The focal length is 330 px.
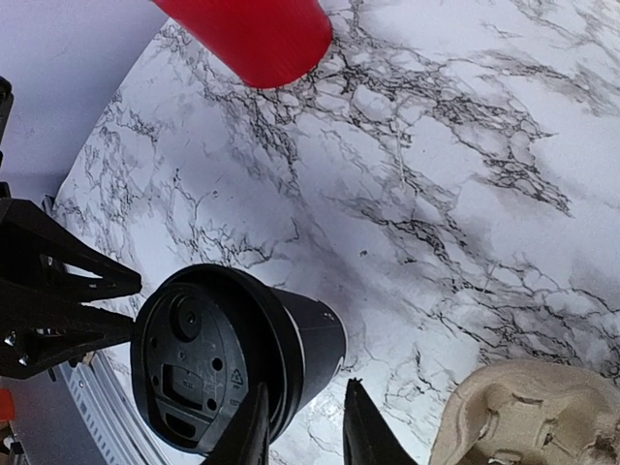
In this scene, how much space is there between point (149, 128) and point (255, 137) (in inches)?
6.58

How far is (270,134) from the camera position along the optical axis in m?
0.28

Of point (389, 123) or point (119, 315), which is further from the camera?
point (389, 123)

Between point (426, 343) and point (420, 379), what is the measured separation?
0.078 ft

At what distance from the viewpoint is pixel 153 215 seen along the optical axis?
1.062ft

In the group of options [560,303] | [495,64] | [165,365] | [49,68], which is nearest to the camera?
[165,365]

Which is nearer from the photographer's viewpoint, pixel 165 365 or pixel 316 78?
pixel 165 365

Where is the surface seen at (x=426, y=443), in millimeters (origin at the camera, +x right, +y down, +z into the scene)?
(81, 139, 177)

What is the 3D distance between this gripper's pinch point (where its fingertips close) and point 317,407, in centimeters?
14.1

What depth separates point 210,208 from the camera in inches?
11.43

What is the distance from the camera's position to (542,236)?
173 mm

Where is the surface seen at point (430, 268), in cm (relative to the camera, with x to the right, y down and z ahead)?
(8.2, 2.5, 20.2)

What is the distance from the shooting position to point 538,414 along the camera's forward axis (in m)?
0.15

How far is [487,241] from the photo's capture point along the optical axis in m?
0.19

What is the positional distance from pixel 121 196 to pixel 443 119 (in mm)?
350

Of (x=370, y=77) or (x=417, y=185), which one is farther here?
(x=370, y=77)

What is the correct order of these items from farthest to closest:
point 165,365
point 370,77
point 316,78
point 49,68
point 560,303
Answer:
point 49,68 → point 316,78 → point 370,77 → point 560,303 → point 165,365

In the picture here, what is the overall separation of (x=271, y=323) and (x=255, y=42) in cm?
21.2

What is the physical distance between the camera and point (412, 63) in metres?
0.23

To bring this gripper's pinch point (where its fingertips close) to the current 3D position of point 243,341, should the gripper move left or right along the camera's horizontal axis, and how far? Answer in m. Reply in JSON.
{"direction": "left", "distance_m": 0.022}

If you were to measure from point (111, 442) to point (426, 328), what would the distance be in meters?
0.38

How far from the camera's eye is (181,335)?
12.5cm

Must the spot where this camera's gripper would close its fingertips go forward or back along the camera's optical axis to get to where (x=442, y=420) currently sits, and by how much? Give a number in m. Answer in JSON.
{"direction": "forward", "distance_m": 0.049}

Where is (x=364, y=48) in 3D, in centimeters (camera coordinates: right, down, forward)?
(5.3, -15.4, 25.5)

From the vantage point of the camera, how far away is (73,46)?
362mm

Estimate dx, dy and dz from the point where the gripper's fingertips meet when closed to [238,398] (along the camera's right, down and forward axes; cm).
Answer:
(-2.4, 0.8, 1.3)

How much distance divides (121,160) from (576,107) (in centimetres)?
47.3
